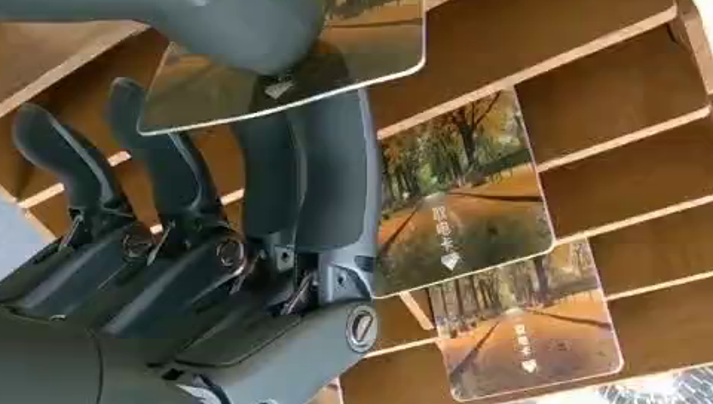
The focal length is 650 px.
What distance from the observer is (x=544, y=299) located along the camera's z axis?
0.20m

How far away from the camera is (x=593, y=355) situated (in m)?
0.19

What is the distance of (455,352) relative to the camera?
21.1cm

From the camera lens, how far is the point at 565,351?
7.75 inches

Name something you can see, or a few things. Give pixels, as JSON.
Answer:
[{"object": "card", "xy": [334, 24]}]

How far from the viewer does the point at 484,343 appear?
0.678ft

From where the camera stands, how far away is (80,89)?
0.22 meters
